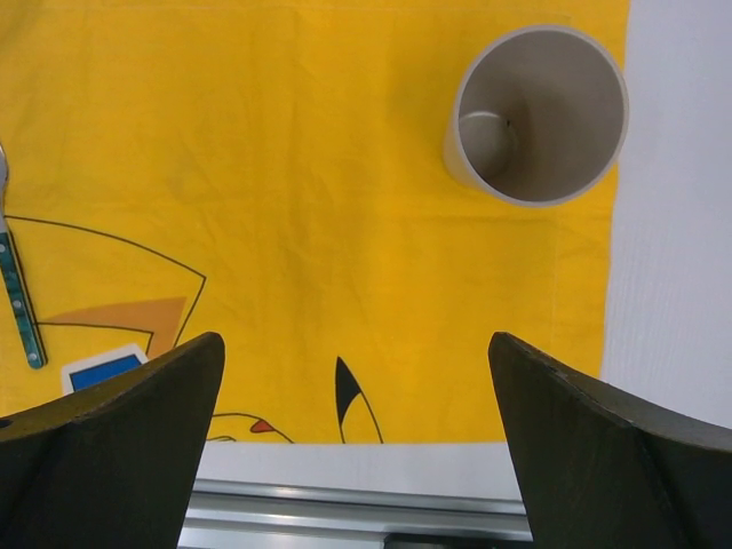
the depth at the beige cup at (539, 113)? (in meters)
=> 0.297 m
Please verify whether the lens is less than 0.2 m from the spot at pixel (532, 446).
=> yep
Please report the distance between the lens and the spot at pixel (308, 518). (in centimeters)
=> 40.1 cm
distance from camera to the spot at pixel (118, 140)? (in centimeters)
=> 34.9 cm
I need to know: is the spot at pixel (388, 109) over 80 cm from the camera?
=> nope
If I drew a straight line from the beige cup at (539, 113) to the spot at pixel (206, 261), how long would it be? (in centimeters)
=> 27.1 cm
